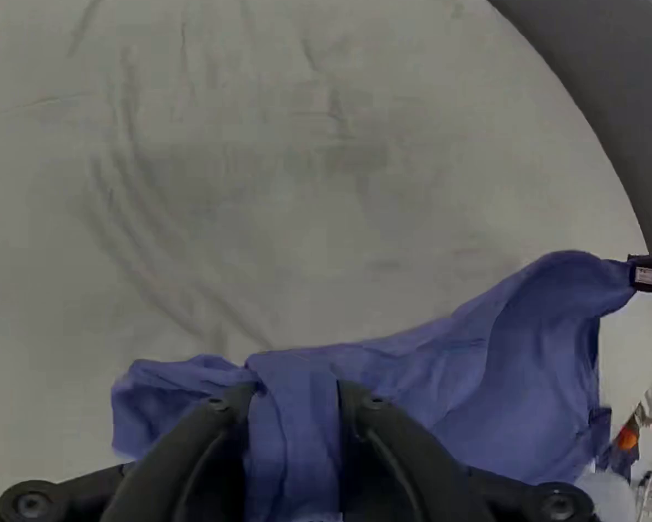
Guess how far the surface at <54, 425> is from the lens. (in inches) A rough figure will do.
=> Approximately 6 inches.
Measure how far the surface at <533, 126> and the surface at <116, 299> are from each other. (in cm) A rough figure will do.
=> Best guess: 73 centimetres.
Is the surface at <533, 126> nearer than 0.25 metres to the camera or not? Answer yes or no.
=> No
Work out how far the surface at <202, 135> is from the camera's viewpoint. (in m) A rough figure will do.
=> Roughly 0.26 metres from the viewpoint.
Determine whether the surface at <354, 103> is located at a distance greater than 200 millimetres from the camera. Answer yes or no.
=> Yes
